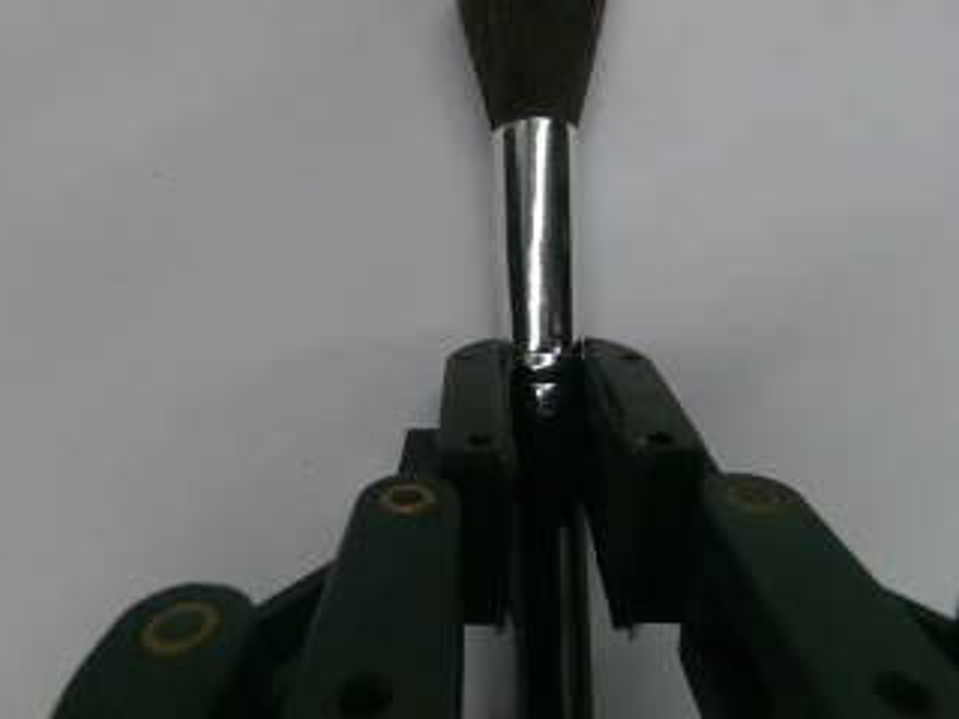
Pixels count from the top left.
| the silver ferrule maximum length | 3.4 cm |
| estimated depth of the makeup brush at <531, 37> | 9.0 cm |
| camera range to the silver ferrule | 8.9 cm |
